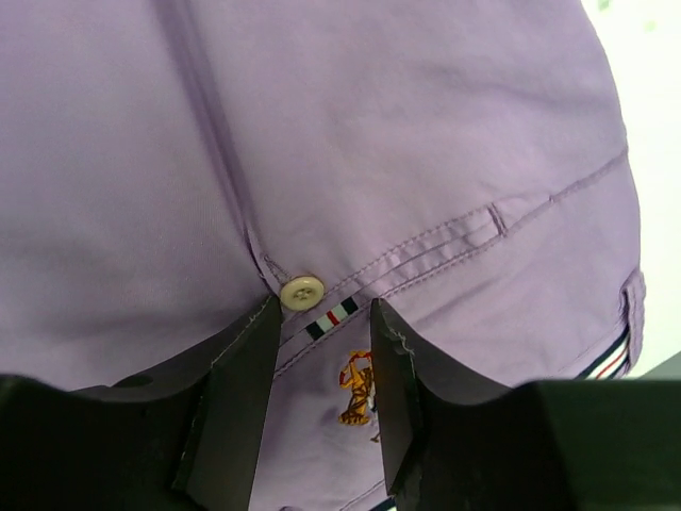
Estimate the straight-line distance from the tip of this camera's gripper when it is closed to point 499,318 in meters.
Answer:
0.07

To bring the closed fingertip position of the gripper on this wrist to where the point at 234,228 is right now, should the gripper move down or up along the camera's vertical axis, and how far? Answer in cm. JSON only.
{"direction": "up", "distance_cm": 2.7}

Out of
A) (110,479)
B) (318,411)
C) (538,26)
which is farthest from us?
(318,411)

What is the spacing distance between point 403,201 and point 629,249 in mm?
112

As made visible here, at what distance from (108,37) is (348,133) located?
0.07 metres

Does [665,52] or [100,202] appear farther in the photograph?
[665,52]

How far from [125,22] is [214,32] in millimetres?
22

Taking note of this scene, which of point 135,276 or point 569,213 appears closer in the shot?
point 135,276

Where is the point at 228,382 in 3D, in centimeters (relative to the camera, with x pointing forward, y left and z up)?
(8.5, 2.3, -2.5)

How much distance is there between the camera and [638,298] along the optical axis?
194mm

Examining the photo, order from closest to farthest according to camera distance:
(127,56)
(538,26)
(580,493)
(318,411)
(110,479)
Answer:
(580,493)
(110,479)
(127,56)
(538,26)
(318,411)

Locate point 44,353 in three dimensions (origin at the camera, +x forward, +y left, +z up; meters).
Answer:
(0.124, 0.090, -0.028)

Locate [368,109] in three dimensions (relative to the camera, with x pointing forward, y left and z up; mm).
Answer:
(129, -9, 47)

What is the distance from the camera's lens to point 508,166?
0.15 metres

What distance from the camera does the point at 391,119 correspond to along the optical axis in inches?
5.20

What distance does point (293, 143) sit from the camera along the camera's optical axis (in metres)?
0.12

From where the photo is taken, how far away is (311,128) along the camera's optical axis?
0.12 meters

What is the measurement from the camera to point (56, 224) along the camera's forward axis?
114mm

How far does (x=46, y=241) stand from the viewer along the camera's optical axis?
0.375 feet

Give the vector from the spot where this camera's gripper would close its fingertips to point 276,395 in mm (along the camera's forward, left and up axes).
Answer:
(3, 17, -32)

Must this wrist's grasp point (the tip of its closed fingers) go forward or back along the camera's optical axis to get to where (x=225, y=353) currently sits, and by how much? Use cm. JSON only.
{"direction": "back", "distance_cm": 5.7}

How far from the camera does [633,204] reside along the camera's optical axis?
17.1cm

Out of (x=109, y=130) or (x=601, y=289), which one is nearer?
(x=109, y=130)

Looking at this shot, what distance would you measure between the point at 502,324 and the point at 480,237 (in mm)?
43

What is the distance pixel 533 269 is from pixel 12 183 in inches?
6.92

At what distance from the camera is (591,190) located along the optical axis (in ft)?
0.53

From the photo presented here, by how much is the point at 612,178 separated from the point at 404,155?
9.0cm
